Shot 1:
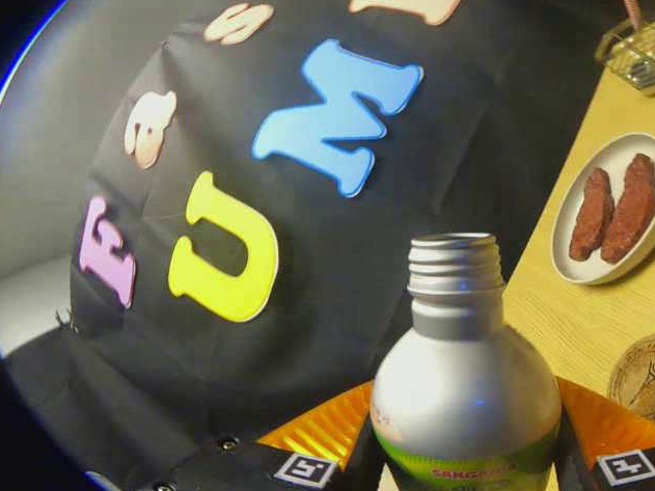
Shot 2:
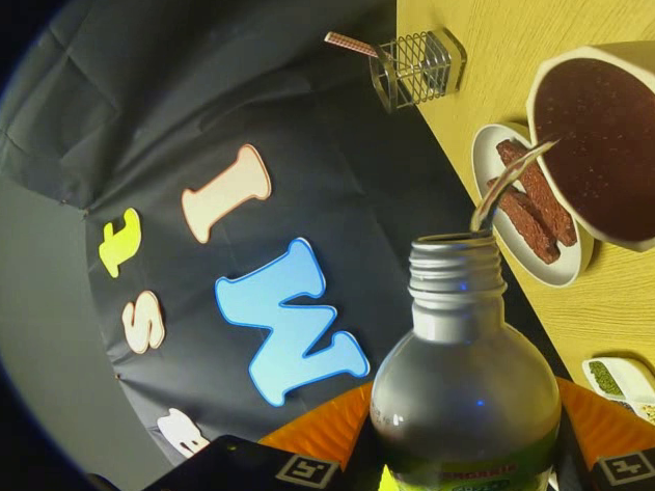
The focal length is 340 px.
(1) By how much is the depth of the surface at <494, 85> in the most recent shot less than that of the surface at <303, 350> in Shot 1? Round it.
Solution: 0.39 m
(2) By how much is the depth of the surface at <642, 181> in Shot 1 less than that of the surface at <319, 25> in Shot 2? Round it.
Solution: 0.42 m
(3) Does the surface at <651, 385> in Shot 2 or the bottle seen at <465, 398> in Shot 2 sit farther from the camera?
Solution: The surface at <651, 385> in Shot 2
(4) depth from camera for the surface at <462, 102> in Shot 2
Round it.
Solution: About 0.45 m
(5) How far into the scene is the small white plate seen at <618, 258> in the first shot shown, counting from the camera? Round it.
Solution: About 0.24 m
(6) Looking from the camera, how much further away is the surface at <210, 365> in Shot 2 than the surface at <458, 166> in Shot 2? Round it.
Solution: About 0.21 m
